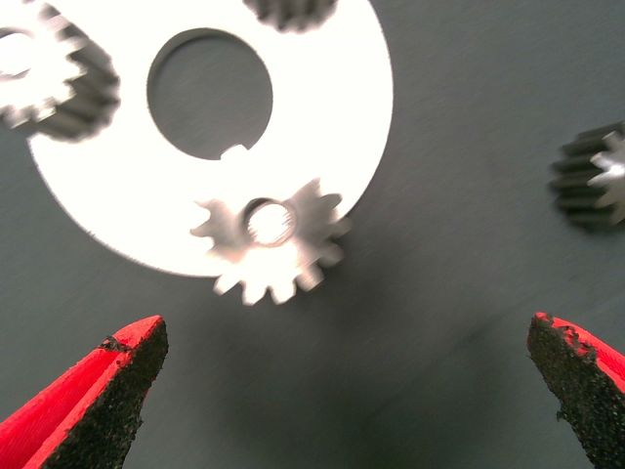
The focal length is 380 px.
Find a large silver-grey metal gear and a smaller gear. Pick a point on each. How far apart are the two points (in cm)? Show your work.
Large silver-grey metal gear: pixel (270, 241), depth ~ 11.8 cm
Smaller gear: pixel (589, 185), depth ~ 14.1 cm
Gap across the image ~ 12.0 cm
Depth gap = 14.1 - 11.8 = 2.3 cm
Total distance = sqrt(gap across the image**2 + depth gap**2) = sqrt(12.0**2 + 2.3**2) = 12.2 cm
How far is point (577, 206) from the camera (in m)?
0.152
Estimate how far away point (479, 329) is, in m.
0.164
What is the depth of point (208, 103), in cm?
14.9
